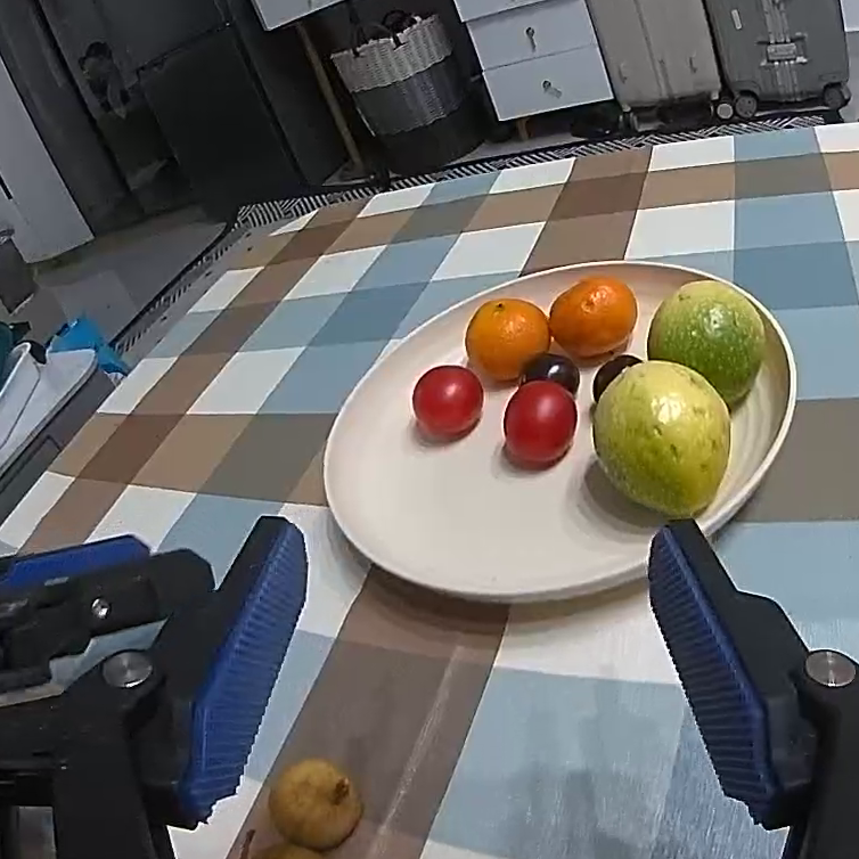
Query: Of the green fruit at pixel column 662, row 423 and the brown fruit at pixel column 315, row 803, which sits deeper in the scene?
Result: The green fruit
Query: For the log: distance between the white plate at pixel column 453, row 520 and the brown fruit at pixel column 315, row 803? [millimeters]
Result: 126 millimeters
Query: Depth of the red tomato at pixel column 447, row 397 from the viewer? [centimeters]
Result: 30.3 centimeters
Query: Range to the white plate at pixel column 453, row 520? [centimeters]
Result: 27.0 centimeters
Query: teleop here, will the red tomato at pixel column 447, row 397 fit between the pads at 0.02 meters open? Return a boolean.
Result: False
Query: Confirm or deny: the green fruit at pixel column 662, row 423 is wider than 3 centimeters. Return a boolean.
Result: True
